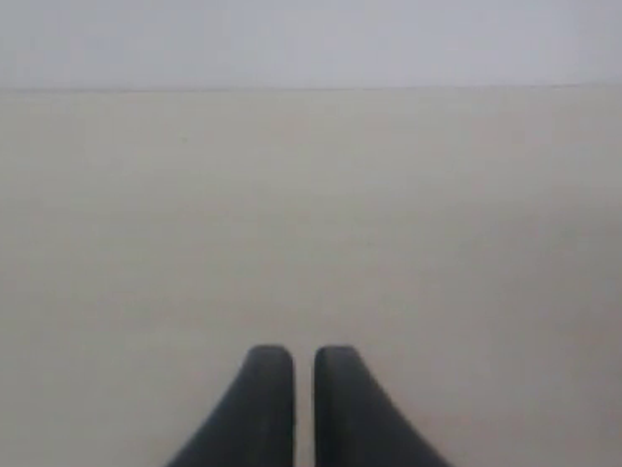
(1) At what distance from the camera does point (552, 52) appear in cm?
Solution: 65.7 centimetres
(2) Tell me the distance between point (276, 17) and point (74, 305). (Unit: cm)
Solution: 30.0 centimetres
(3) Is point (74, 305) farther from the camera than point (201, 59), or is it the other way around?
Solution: point (201, 59)
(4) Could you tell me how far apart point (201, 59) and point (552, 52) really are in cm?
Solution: 28.2 centimetres
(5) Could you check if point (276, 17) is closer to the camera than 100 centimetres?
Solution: yes
